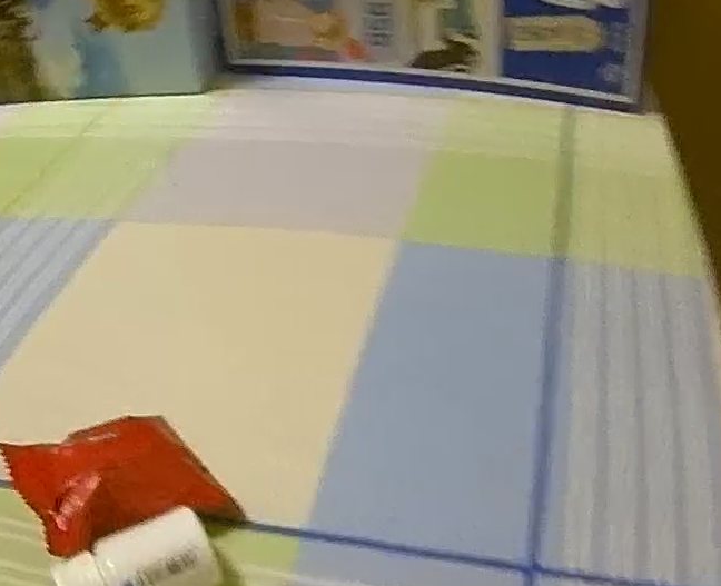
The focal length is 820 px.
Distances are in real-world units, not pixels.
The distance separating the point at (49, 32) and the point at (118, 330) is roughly twenty-eight centimetres.
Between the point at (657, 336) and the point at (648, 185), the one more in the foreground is the point at (657, 336).
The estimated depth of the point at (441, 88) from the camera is fifty-four centimetres.
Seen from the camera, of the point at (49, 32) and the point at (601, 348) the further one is the point at (49, 32).
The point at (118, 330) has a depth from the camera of thirty-five centimetres.
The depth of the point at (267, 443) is twenty-nine centimetres.
